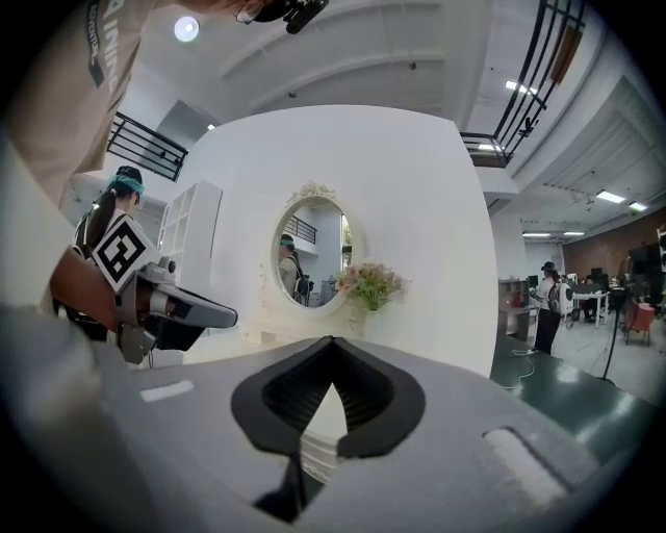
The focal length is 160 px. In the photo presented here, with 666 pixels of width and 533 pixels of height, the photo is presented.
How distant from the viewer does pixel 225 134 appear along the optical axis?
1.506 m

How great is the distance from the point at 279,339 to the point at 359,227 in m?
0.689

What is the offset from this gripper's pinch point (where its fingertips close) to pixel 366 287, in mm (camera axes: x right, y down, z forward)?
(119, 30, 421)

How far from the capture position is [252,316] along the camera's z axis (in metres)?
0.890

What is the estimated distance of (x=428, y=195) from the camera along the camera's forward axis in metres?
0.635

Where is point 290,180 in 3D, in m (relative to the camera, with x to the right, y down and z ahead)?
(-0.272, -0.523, 0.913)

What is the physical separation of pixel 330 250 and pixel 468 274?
0.637 meters

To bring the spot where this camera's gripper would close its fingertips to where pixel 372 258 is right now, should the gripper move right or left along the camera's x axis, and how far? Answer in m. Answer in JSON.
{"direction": "right", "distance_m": 0.177}

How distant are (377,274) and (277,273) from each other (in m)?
0.565

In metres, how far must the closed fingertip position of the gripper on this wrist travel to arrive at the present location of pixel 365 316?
0.563

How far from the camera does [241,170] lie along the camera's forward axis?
115.1 cm

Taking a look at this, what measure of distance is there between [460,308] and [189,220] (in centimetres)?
181.9

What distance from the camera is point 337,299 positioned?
0.674 meters

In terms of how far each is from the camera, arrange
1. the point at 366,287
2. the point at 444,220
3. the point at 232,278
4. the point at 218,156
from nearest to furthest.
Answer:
the point at 366,287 < the point at 444,220 < the point at 232,278 < the point at 218,156

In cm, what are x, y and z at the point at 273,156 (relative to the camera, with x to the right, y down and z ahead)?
(-46.0, -80.9, 102.0)

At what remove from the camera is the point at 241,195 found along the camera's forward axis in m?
1.087

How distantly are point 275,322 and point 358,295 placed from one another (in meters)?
0.510

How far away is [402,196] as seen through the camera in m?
0.674

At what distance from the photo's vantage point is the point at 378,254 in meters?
0.686

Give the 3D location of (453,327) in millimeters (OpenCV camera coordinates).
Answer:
(502, 270, 546)

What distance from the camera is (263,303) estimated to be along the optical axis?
2.714ft

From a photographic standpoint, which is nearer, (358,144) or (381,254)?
(381,254)

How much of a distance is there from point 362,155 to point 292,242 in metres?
0.620

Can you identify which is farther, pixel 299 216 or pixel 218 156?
pixel 218 156

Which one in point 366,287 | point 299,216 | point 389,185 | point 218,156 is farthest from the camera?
point 218,156

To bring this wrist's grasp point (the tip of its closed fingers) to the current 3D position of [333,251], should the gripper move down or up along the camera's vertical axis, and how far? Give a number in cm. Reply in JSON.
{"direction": "up", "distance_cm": 11.1}

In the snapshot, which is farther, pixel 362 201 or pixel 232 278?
pixel 232 278
